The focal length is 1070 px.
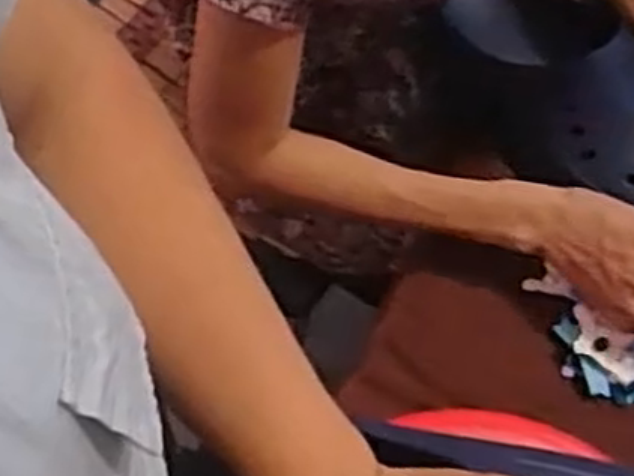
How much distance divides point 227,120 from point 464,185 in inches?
7.17

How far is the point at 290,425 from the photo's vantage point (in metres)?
0.434

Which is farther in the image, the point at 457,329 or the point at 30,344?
the point at 457,329

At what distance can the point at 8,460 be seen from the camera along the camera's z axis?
218 millimetres

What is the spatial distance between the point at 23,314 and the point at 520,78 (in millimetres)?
687

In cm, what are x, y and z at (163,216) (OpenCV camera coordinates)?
(-6.0, -0.8, 40.9)

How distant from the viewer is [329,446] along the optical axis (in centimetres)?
44.2

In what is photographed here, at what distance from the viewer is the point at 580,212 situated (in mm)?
782

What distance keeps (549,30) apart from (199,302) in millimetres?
525

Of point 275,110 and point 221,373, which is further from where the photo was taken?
point 275,110

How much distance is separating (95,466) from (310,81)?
727 mm

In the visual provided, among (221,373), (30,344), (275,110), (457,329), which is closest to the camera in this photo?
(30,344)

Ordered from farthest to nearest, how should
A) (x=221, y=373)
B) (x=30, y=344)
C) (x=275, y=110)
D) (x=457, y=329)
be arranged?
(x=457, y=329) > (x=275, y=110) > (x=221, y=373) > (x=30, y=344)

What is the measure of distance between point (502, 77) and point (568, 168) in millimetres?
93

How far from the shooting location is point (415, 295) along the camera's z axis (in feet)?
2.834

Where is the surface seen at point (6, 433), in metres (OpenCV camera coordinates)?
(-0.065, 0.041, 0.218)

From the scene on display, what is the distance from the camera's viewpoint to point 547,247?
30.83 inches

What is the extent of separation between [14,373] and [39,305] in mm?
19

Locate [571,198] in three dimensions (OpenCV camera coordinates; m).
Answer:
(0.182, -0.028, 0.786)

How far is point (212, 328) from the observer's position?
42.4 centimetres

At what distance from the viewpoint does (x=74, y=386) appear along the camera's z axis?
0.239m

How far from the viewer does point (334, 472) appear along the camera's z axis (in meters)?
0.437
